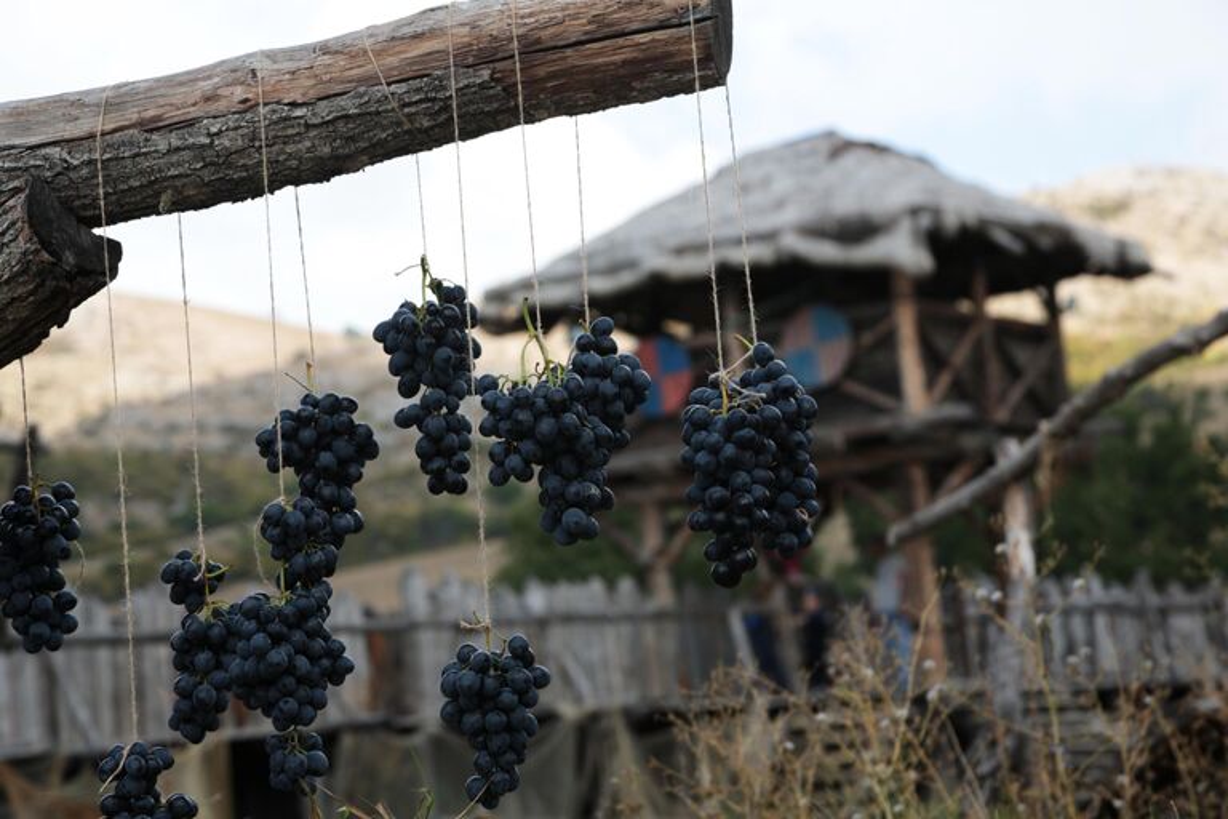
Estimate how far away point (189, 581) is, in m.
3.576
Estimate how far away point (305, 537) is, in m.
3.496
